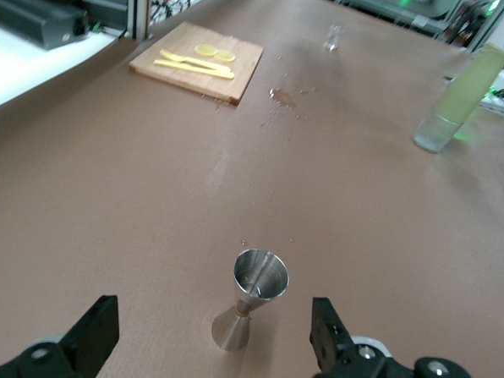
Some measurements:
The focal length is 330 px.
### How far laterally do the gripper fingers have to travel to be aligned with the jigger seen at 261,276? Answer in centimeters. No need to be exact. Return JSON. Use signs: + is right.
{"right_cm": 3}

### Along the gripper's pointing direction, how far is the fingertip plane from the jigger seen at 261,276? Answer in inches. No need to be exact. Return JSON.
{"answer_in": 6}

